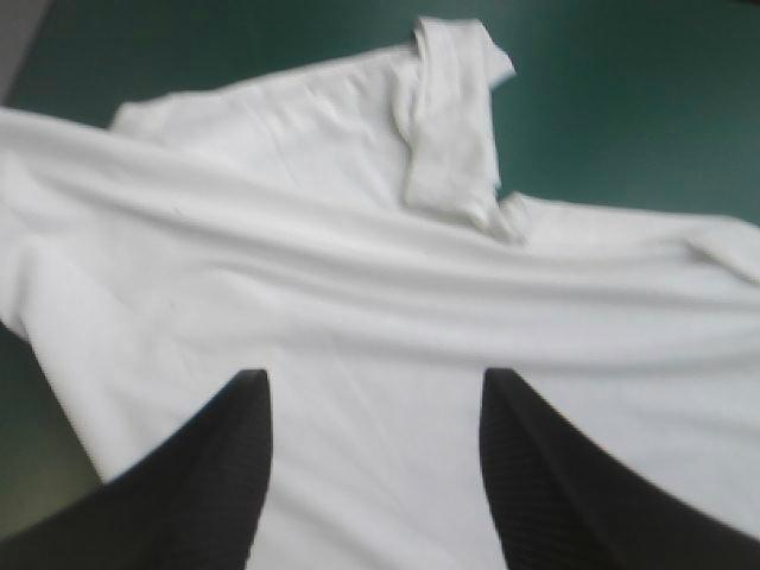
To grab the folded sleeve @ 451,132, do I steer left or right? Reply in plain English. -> Aligning the TCP with the folded sleeve @ 451,132 requires a shift to the right.
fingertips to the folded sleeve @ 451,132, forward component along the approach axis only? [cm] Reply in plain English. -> The remaining forward travel before the fingers are even with the folded sleeve @ 451,132 is 35.1 centimetres.
